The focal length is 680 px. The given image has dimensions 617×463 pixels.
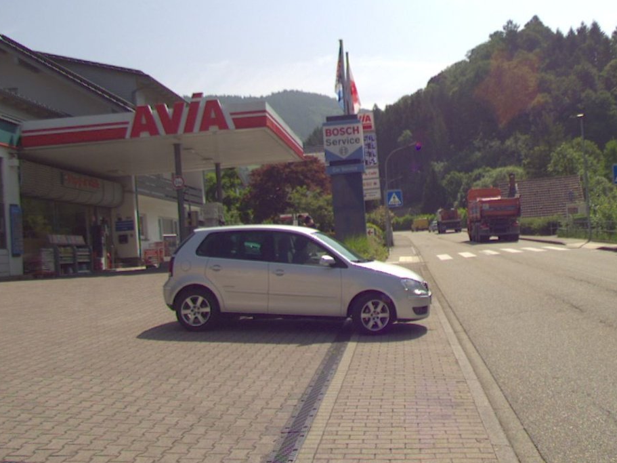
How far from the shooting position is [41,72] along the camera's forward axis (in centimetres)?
2940

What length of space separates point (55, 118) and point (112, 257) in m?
6.05

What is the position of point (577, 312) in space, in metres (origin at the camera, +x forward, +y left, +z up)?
(10.01, -4.14, -1.21)

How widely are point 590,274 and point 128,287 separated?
418 inches

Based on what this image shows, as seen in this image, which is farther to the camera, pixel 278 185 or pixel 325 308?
pixel 278 185

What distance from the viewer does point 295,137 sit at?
2761 cm

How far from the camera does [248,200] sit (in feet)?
182

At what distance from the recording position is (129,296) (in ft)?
45.9

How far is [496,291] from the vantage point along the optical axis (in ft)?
47.0

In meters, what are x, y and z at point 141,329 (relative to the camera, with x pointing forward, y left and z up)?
(9.96, 2.32, -1.34)

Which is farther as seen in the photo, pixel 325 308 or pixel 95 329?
pixel 95 329

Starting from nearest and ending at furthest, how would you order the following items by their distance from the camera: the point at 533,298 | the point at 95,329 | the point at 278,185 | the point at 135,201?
the point at 95,329
the point at 533,298
the point at 135,201
the point at 278,185

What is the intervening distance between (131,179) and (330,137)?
13.0 metres

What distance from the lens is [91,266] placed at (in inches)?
1063

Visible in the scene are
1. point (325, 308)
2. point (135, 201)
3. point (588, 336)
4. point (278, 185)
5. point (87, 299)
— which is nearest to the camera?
point (588, 336)

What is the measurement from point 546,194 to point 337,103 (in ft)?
130

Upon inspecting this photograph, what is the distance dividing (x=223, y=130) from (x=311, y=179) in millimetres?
37690

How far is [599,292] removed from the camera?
467 inches

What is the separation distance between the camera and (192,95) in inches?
852

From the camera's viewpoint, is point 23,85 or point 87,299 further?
point 23,85

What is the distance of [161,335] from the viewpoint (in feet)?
31.3

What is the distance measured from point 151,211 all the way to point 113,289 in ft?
68.6

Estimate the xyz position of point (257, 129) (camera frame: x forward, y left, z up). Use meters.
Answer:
(21.44, 1.56, 3.11)
